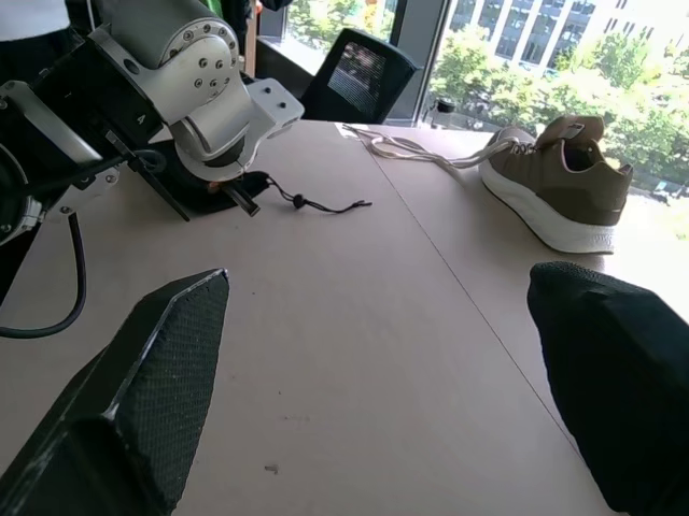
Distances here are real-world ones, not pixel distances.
pixel (x=312, y=350) to pixel (x=285, y=274) dist: 0.088 m
viewer distance to pixel (x=285, y=274): 0.378 m
sensor-to-pixel (x=423, y=364) distance: 0.322 m
